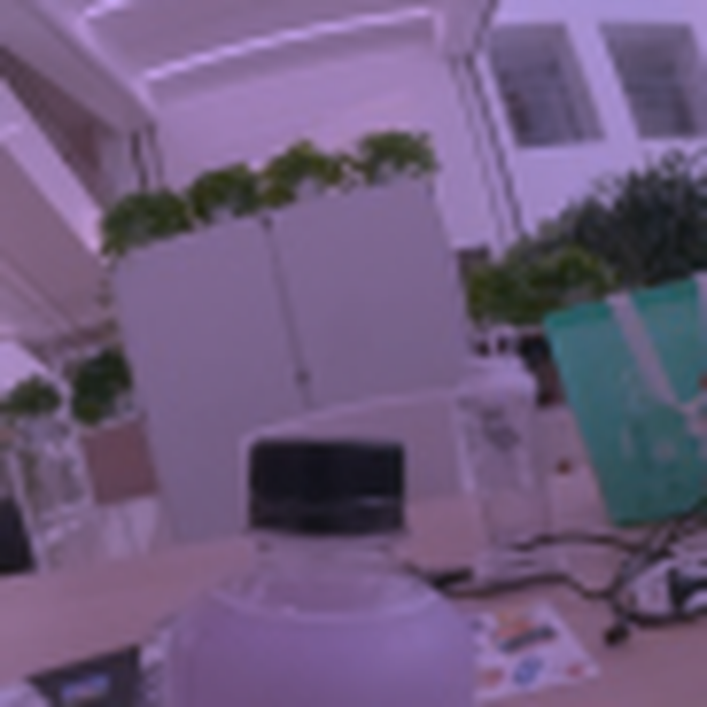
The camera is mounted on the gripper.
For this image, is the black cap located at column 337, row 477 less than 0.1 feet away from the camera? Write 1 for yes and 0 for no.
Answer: 0
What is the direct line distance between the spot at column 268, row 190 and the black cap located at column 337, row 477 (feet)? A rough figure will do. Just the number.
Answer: 11
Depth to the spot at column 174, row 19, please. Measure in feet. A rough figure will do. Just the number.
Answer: 22
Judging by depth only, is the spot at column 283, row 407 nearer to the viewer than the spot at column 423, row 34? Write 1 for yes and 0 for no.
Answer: 1
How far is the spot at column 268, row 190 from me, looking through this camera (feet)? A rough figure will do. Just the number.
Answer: 11
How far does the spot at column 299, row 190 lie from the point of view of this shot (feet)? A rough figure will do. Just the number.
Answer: 11
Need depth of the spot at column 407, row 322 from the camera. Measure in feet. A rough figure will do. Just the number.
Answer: 10
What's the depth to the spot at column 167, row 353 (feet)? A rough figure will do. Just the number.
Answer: 10
